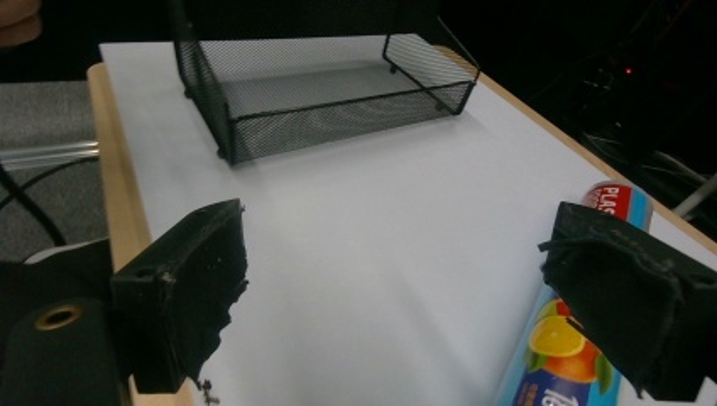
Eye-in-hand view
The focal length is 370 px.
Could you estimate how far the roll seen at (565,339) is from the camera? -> 8.6 in, roughly.
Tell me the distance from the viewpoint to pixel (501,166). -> Roughly 16.9 in.
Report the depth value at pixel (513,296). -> 11.9 in.
